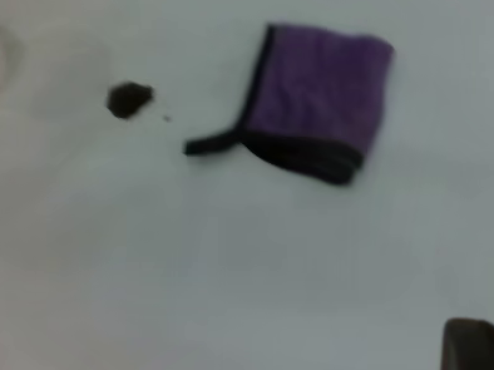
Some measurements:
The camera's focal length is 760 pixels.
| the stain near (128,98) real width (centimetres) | 4 |
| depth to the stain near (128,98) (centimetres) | 62 |
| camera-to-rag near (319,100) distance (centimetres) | 59 |
